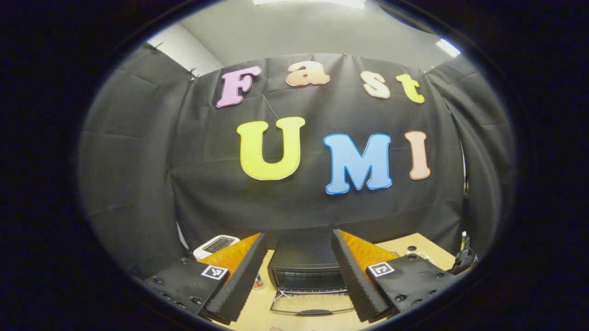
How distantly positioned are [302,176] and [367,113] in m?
0.486

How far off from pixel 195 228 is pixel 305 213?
0.679 metres

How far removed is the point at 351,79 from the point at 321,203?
772 millimetres

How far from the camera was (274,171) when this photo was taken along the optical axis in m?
0.659

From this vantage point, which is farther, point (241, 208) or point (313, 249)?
point (241, 208)

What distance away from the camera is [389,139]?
616mm

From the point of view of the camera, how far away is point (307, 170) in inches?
25.35

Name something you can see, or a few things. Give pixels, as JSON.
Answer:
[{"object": "bench", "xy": [414, 244]}]

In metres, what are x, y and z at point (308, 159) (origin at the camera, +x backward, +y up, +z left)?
(-0.643, 0.045, -0.056)

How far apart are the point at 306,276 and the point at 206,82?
1343 millimetres

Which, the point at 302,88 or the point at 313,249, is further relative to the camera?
the point at 302,88

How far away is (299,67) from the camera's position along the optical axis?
66.5cm

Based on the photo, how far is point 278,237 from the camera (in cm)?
65.3

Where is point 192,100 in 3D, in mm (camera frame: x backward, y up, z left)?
(-714, 526, 703)

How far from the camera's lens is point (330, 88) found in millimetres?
643

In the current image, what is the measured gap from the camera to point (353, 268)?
0.228 feet

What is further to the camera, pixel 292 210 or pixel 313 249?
pixel 292 210

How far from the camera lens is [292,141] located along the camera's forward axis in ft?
2.146
